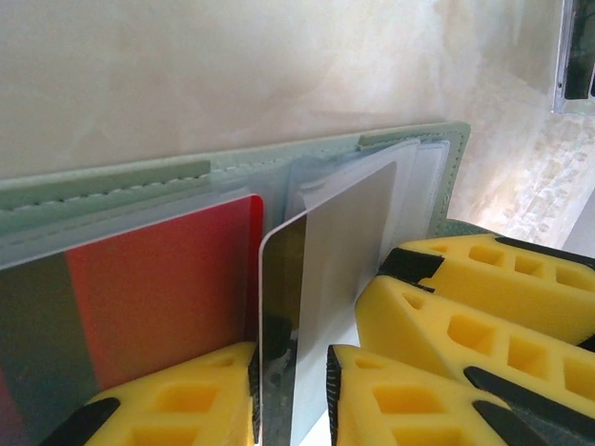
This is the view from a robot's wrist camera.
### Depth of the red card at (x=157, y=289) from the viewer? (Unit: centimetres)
Approximately 6.6 centimetres.

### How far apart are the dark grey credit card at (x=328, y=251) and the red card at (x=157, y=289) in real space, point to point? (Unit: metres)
Roughly 0.041 metres.

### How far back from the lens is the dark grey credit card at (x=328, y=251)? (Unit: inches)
It's roughly 3.6 inches from the lens.

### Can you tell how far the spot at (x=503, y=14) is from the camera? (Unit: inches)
Looks like 4.9 inches.

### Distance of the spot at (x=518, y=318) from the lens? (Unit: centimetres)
Estimated at 11.0 centimetres.

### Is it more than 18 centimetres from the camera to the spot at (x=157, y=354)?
nope

